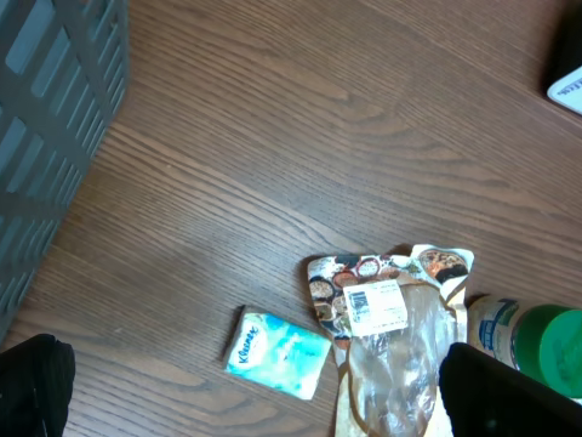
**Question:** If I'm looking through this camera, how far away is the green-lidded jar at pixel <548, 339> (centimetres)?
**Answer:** Approximately 28.8cm.

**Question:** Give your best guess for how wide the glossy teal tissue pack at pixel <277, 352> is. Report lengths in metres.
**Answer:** Just about 0.052m.

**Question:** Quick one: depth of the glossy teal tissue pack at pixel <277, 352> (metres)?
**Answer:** Somewhere near 0.309m.

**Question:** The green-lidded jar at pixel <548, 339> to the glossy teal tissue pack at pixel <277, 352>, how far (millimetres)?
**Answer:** Around 202mm, point to point.

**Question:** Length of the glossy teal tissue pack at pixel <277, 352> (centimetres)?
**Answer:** Roughly 7.6cm at its longest.

